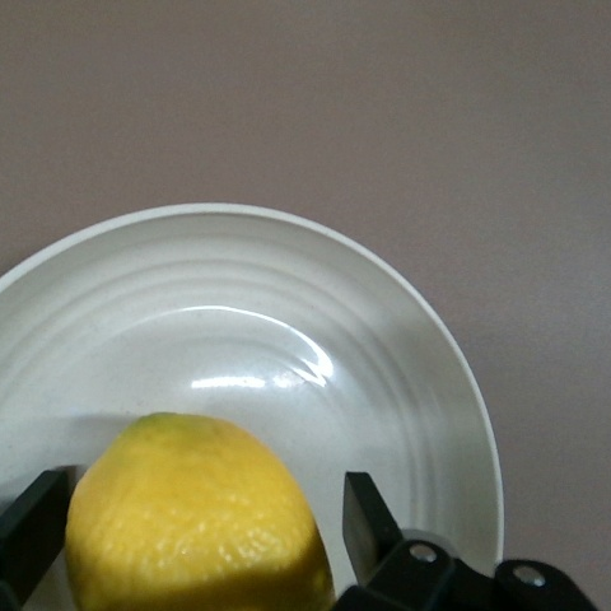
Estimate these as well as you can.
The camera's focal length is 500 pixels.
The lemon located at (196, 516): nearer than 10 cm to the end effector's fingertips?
yep
